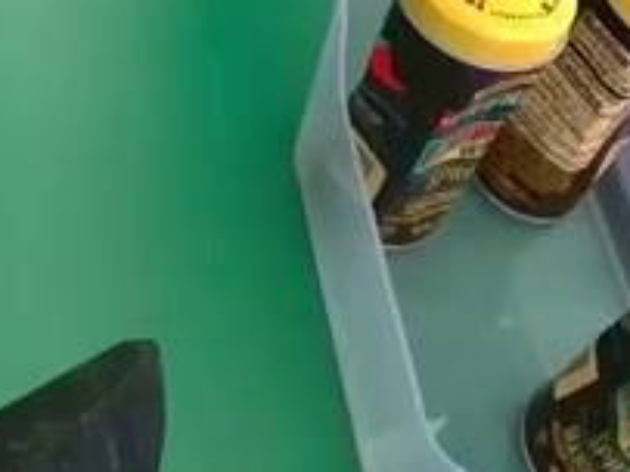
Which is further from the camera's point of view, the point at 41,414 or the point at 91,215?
the point at 91,215

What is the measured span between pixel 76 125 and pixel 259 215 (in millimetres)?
69

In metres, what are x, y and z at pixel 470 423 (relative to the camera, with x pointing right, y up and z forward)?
(0.052, -0.062, 0.331)

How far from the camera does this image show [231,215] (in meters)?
0.35

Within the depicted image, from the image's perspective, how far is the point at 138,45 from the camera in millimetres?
372

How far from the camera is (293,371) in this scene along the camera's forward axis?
323 mm

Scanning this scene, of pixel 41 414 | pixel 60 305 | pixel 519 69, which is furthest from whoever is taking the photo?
pixel 60 305

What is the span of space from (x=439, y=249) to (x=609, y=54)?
9.4cm

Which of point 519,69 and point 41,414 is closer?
point 41,414

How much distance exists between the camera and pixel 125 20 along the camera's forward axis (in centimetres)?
37.6

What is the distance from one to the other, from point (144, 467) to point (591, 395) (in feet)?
0.72

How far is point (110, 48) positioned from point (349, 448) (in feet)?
0.55

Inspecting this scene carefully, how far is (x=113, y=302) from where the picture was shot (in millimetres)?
318

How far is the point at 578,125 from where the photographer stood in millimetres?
337

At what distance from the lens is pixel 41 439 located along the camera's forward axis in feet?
0.27

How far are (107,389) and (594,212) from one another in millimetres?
327

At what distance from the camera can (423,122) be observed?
29.6cm

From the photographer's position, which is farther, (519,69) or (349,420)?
(349,420)

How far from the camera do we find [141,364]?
104 mm

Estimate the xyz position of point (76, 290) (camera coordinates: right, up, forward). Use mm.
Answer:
(-73, -17, 316)

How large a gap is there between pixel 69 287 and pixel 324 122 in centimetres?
9.6

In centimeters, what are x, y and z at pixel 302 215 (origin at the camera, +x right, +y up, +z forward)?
(-0.4, 0.7, 35.5)

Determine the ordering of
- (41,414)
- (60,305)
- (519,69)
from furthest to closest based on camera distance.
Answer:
(60,305)
(519,69)
(41,414)
